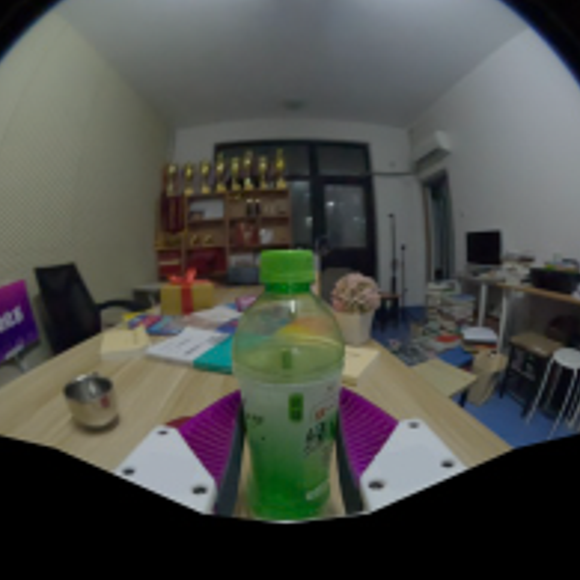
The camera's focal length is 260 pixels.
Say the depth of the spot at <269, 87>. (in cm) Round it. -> 235 centimeters
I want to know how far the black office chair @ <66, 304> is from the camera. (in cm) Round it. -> 116 centimeters
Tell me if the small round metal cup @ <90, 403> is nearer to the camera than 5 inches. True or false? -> false
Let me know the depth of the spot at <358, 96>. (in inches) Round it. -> 100 inches
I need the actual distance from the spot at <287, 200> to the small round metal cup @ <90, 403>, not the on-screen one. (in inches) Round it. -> 129 inches
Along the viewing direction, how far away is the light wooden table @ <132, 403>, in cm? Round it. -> 31 centimeters
